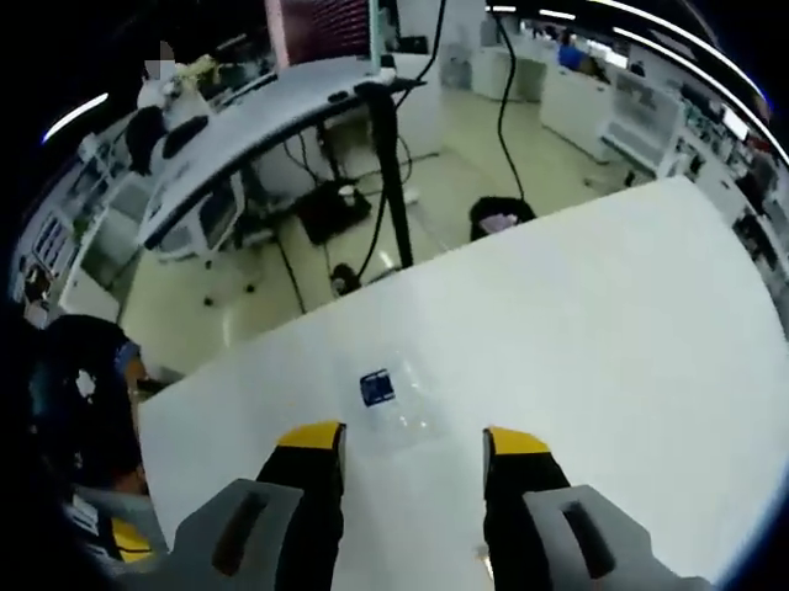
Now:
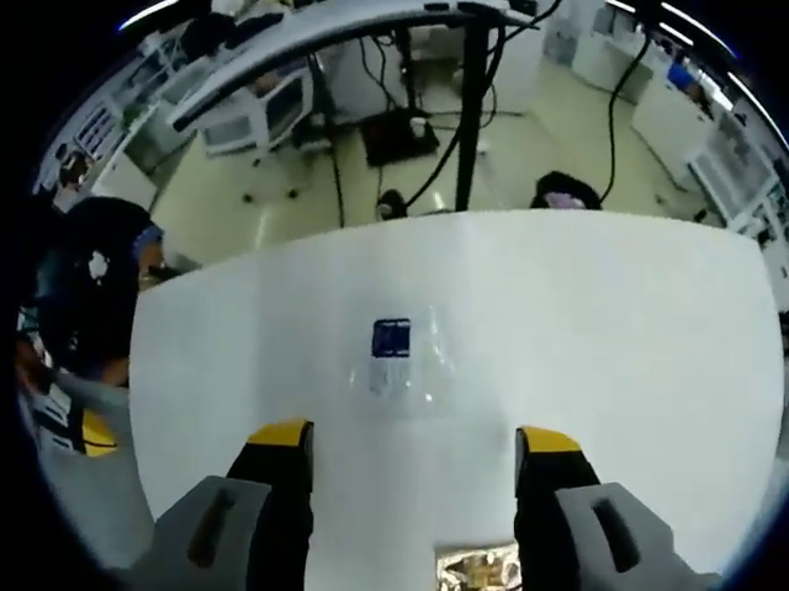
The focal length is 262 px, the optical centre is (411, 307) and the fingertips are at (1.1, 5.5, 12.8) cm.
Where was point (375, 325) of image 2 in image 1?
[360, 382]
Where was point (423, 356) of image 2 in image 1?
[406, 393]
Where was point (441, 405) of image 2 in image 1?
[435, 426]
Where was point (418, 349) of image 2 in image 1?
[400, 388]
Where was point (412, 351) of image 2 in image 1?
[396, 392]
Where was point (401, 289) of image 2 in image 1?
[373, 347]
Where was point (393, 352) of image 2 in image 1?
[382, 398]
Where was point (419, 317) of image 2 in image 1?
[393, 363]
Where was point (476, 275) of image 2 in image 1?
[430, 316]
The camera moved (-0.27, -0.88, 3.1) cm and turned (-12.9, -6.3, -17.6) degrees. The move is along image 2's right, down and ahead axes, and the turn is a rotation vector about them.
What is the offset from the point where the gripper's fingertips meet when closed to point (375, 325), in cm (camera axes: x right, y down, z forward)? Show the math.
Same point in image 1: (360, 382)
Lens distortion: too large to triangulate
Depth by eye ≈ 15.1 cm
Right of the camera = (x - centre x) × depth / focal length = (375 - 411) × 15.1 / 262 = -2.1 cm
Down from the camera = (y - centre y) × depth / focal length = (325 - 307) × 15.1 / 262 = 1.0 cm
From the fingertips = (right, down, depth) - fingertips = (-2.1, 1.0, 15.1) - (1.1, 5.5, 12.8) = (-3.2, -4.5, 2.3) cm
Would the fingertips close on that exact spot? no
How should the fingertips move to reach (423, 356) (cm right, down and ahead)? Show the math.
Same point in image 1: (406, 393)
Lens distortion: too large to triangulate
Depth by eye ≈ 14.4 cm
Right of the camera = (x - centre x) × depth / focal length = (423 - 411) × 14.4 / 262 = 0.7 cm
Down from the camera = (y - centre y) × depth / focal length = (356 - 307) × 14.4 / 262 = 2.7 cm
From the fingertips = (right, down, depth) - fingertips = (0.7, 2.7, 14.4) - (1.1, 5.5, 12.8) = (-0.4, -2.8, 1.6) cm
Would the fingertips close on that exact spot? no
